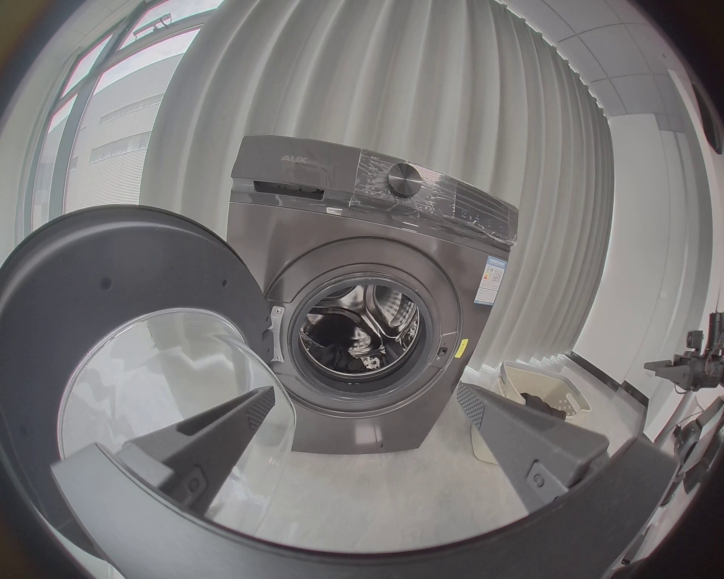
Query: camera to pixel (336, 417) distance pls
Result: Around 460 mm.
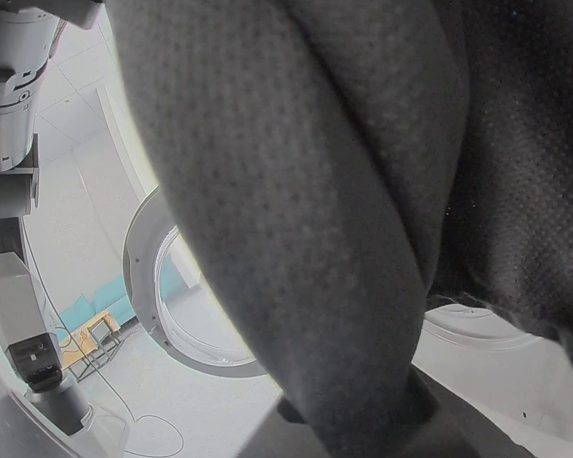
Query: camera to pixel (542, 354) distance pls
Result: Around 167 mm.
